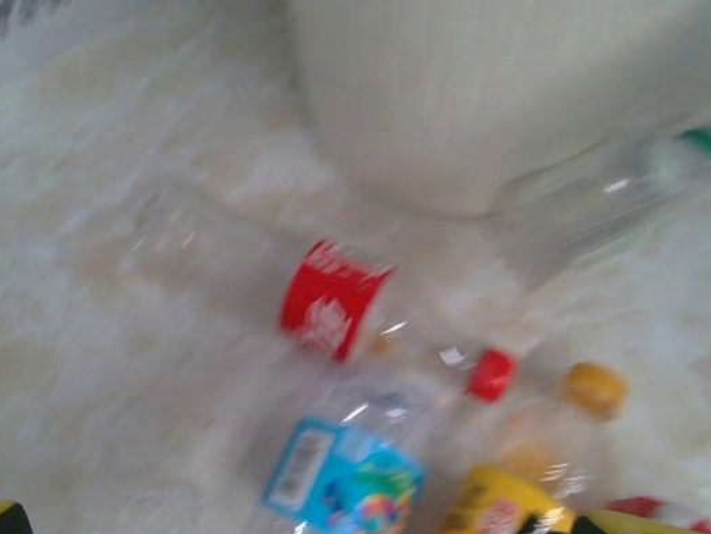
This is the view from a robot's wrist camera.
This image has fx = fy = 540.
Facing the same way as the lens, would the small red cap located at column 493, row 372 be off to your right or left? Right
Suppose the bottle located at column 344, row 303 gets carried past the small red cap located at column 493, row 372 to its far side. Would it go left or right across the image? Right
